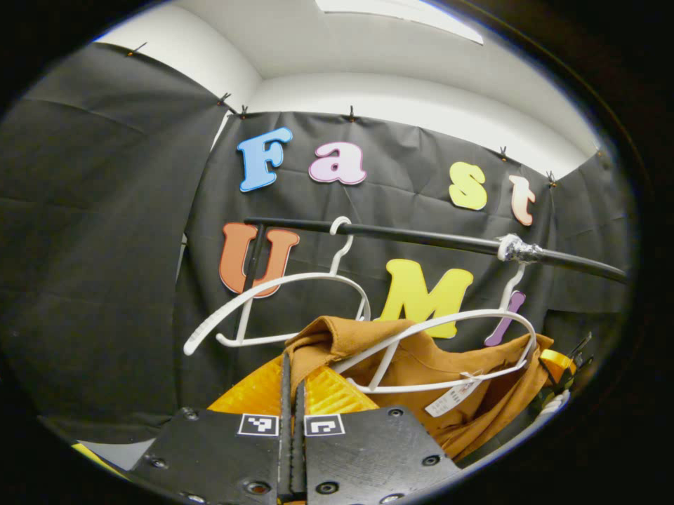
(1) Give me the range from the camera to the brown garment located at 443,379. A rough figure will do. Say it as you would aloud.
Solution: seventeen centimetres
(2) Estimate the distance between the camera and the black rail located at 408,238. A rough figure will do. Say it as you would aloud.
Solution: twenty-four centimetres
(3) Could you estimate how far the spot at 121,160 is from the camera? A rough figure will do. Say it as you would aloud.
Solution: thirty-nine centimetres
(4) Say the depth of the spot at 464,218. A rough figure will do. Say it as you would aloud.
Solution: seventy-two centimetres
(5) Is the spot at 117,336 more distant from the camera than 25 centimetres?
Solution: yes
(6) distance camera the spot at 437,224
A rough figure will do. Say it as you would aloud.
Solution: seventy-three centimetres
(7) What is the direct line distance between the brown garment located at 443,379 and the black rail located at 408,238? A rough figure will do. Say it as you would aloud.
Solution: seventeen centimetres
